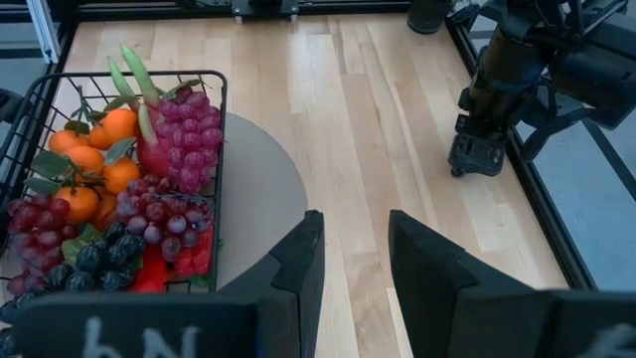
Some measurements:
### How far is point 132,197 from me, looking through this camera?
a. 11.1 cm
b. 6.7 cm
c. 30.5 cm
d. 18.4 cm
c

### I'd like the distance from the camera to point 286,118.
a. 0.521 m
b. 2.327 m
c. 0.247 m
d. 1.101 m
a

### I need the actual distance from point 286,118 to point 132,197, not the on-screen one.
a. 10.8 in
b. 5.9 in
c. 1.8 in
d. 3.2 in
a

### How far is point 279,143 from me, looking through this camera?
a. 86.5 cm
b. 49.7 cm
b

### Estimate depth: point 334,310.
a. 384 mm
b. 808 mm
a

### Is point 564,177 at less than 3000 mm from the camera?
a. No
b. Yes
b

